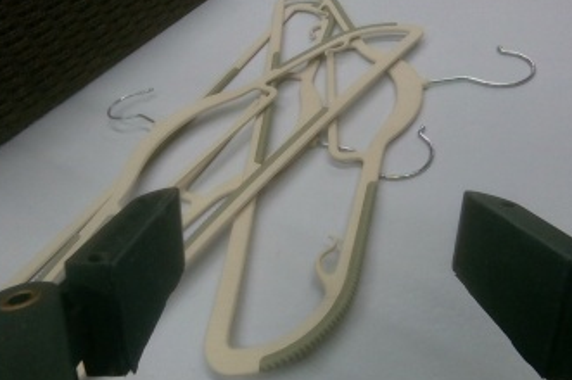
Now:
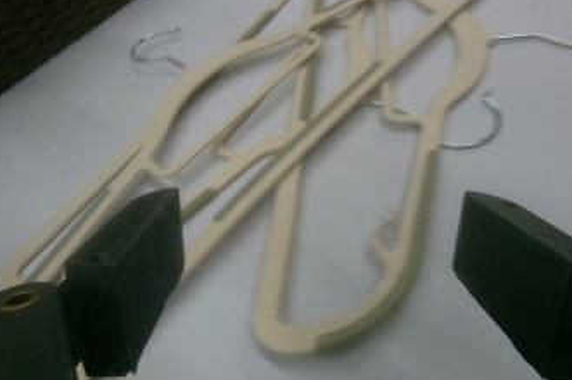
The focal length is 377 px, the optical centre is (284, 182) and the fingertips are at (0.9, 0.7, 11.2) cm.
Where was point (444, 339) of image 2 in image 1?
[381, 353]
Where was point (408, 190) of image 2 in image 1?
[350, 219]
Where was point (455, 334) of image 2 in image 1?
[391, 348]
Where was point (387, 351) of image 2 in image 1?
[329, 368]
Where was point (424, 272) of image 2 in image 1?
[361, 292]
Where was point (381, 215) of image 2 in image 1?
[324, 242]
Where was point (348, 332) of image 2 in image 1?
[289, 351]
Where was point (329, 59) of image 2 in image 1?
[283, 108]
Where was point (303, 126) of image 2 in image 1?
[258, 167]
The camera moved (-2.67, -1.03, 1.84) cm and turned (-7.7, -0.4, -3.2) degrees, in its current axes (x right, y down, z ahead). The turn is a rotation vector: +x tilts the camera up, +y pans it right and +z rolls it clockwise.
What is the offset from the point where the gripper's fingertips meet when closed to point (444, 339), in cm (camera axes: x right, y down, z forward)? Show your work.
Same point in image 1: (381, 353)
Lens distortion: small
Without the rotation = (381, 353) rotated by (7.7, 0.4, 3.2) degrees = (371, 300)
Parallax in x = 371 − 444 = -73 px
Pixels from centre = 371 − 284 = 87 px
Depth = (focal length × move right − pixels from centre × move ahead) ÷ parallax = (377 × (-2.67) − 87 × 1.84) ÷ (-73) = (-1006.59 − 160.08) ÷ (-73) = -1166.67 ÷ (-73) = 16.0 cm
Right of the camera = (x − centre x) × depth ÷ focal length = (444 − 284) × 16.0 ÷ 377 = 6.8 cm
Down from the camera = (y − centre y) × depth ÷ focal length = (339 − 182) × 16.0 ÷ 377 = 6.7 cm
From the fingertips = (right, down, depth) − fingertips = (6.8, 6.7, 16.0) − (0.9, 0.7, 11.2) = (5.9, 6.0, 4.8) cm
If I closed now, would that point be between the fingertips? no
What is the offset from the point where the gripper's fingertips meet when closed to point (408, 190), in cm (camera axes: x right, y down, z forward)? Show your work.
Same point in image 1: (350, 219)
Lens distortion: small
Without the rotation = (350, 219) rotated by (7.7, 0.4, 3.2) degrees = (352, 172)
Parallax in x = 352 − 408 = -56 px
Pixels from centre = 352 − 284 = 68 px
Depth = (focal length × move right − pixels from centre × move ahead) ÷ parallax = (377 × (-2.67) − 68 × 1.84) ÷ (-56) = (-1006.59 − 125.12) ÷ (-56) = -1131.71 ÷ (-56) = 20.2 cm
Right of the camera = (x − centre x) × depth ÷ focal length = (408 − 284) × 20.2 ÷ 377 = 6.6 cm
Down from the camera = (y − centre y) × depth ÷ focal length = (190 − 182) × 20.2 ÷ 377 = 0.4 cm
From the fingertips = (right, down, depth) − fingertips = (6.6, 0.4, 20.2) − (0.9, 0.7, 11.2) = (5.7, -0.3, 9.0) cm
If I closed now, would that point be between the fingertips? no
